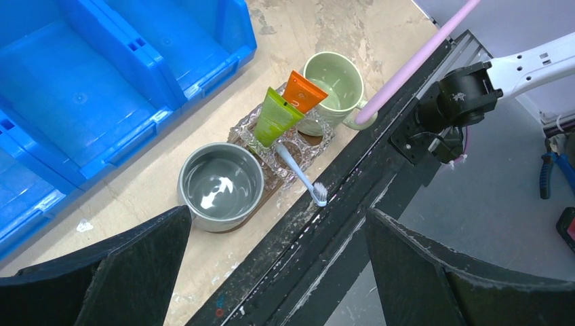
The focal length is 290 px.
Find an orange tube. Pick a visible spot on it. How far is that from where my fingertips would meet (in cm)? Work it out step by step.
Where the fingertips would meet: at (276, 212), depth: about 14.8 cm
Orange tube: at (304, 95), depth: about 32.7 cm
Ahead = object depth - fingertip depth = 32.7 - 14.8 = 17.9 cm
Right of the fingertips: about 2.2 cm
Down from the fingertips: about -10.1 cm
Straight-line distance = sqrt(ahead^2 + right^2 + down^2) = sqrt(17.9^2 + 2.2^2 + (-10.1)^2) = 20.7 cm
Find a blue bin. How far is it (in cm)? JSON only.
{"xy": [196, 32], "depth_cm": 48.0}
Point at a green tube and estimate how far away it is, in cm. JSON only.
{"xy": [280, 115], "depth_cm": 31.2}
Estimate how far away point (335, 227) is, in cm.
46.7
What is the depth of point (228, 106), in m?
0.47
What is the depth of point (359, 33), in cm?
59.3
